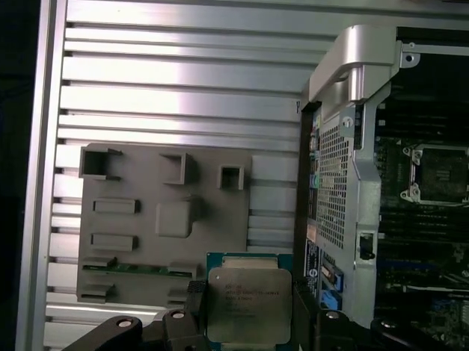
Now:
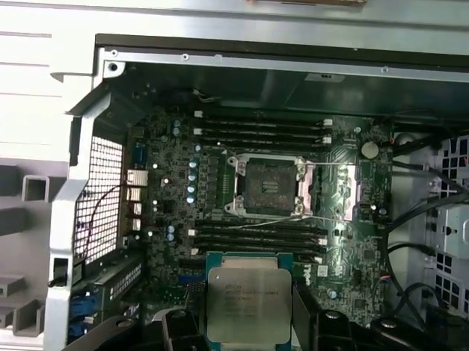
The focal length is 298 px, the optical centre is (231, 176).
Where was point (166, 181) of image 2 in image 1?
hidden
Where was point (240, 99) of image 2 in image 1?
[432, 92]
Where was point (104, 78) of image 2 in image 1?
[400, 69]
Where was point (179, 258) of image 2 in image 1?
hidden
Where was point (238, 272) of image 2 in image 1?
moved
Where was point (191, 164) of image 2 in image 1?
hidden
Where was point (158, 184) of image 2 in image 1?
hidden
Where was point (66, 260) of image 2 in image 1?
[371, 234]
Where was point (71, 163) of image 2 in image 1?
[355, 147]
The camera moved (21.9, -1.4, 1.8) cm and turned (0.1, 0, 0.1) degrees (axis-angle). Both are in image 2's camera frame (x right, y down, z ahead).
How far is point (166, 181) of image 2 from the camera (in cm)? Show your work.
Same point in image 1: hidden, so can't triangulate
Estimated depth ≈ 34.8 cm
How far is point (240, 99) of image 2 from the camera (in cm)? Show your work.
Same point in image 1: (432, 92)
Lens distortion: small
With the camera's turn undone = (432, 92) rotated by (-0.1, 0, -0.1) degrees = (432, 92)
Disparity in x = 432 - 240 = 192 px
Pixels from centre = 432 - 231 = 201 px
Depth = (focal length * move right - pixels from centre * move ahead) / disparity = (298 * 21.9 - 201 * 1.8) / 192 = (6526.2 - 361.8) / 192 = 6164.4 / 192 = 32.1 cm
